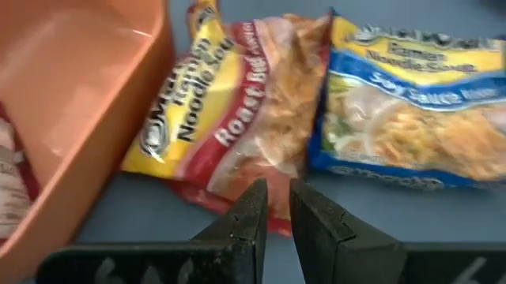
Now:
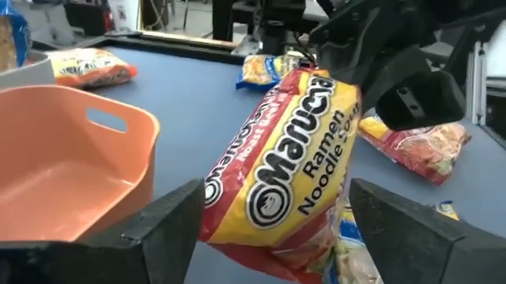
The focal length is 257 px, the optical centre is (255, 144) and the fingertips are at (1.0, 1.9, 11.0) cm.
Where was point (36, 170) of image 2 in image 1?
[37, 24]
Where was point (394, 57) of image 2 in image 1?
out of view
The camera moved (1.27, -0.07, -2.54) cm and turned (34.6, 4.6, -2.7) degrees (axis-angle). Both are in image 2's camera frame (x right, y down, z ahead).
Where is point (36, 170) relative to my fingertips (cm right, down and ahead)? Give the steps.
Same point in image 1: (37, 24)
Lens distortion: small, but the parallax is too slight for a reliable depth
Depth ≈ 23.1 cm
Right of the camera ≈ -19.9 cm
Down from the camera ≈ 2.3 cm
Offset = (right, down, depth) - fingertips = (-19.9, 2.3, 23.1) - (1.0, 1.9, 11.0) = (-20.9, 0.4, 12.1) cm
Would the fingertips close on that exact spot? no
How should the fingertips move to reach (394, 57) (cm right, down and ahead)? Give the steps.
Same point in image 1: out of view, so can't triangulate
Depth ≈ 17.2 cm
Right of the camera = (x - centre x) · depth / focal length = (394 - 255) · 17.2 / 257 = 9.3 cm
Down from the camera = (y - centre y) · depth / focal length = (57 - 144) · 17.2 / 257 = -5.8 cm
Offset = (right, down, depth) - fingertips = (9.3, -5.8, 17.2) - (1.0, 1.9, 11.0) = (8.3, -7.7, 6.2) cm
Would the fingertips close on that exact spot? no
